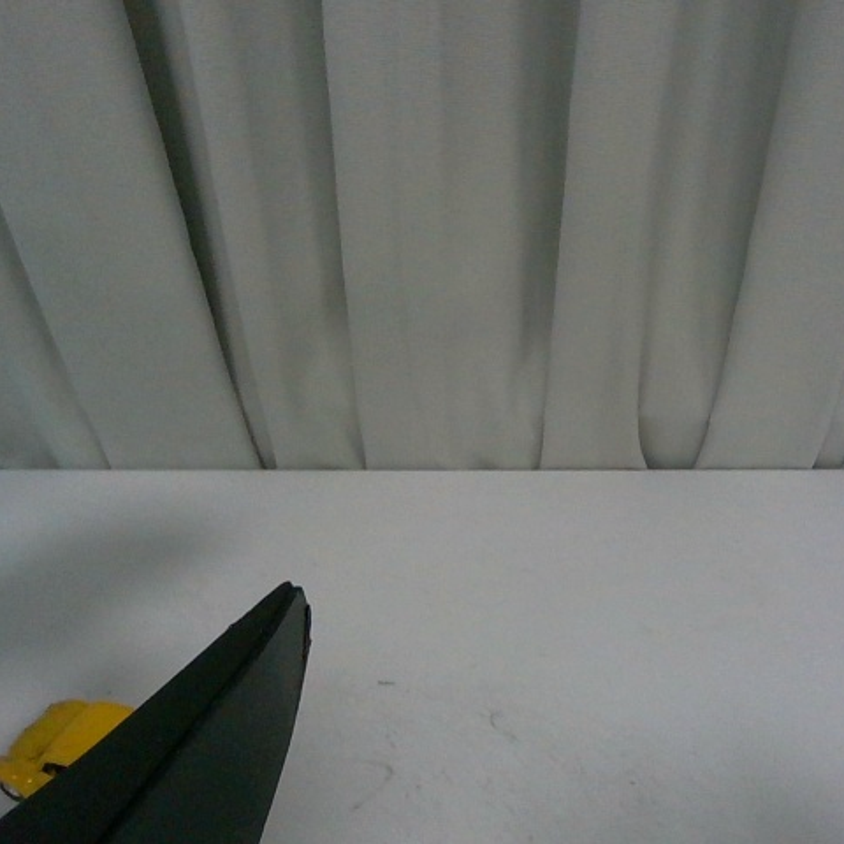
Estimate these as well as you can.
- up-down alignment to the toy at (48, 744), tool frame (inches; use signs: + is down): 9.4
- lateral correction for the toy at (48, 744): left
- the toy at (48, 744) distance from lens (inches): 13.6
